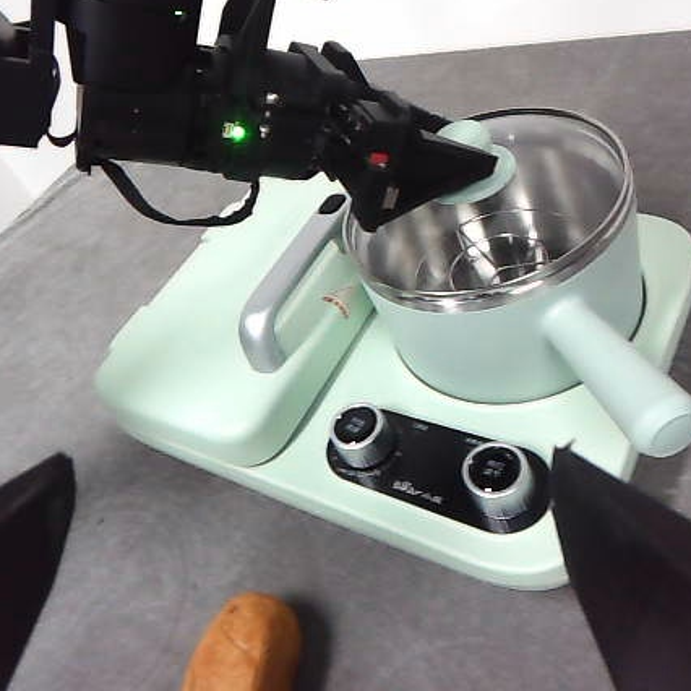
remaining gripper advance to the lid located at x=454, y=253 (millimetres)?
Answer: 296 mm
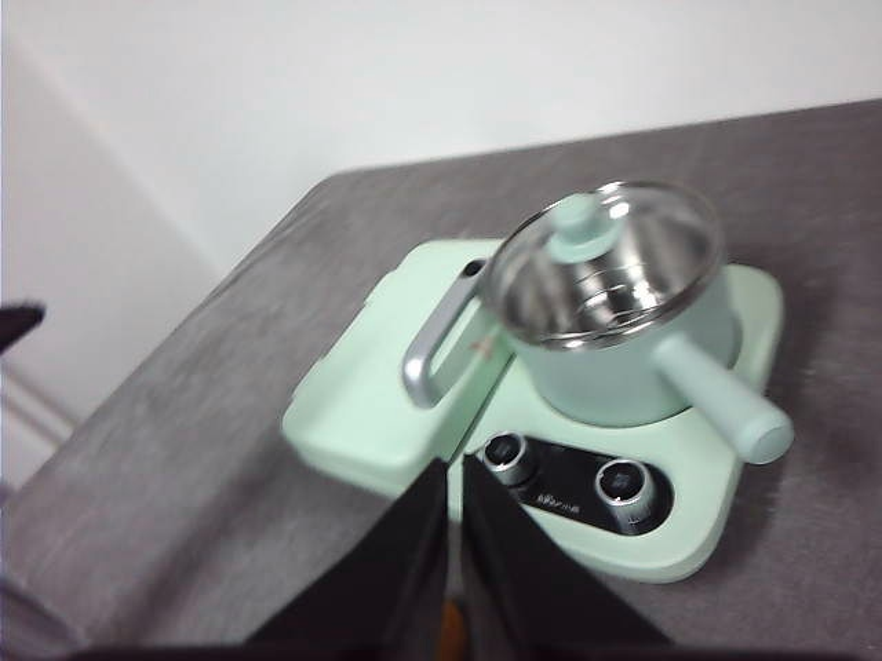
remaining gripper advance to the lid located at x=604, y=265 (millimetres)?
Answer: 288 mm
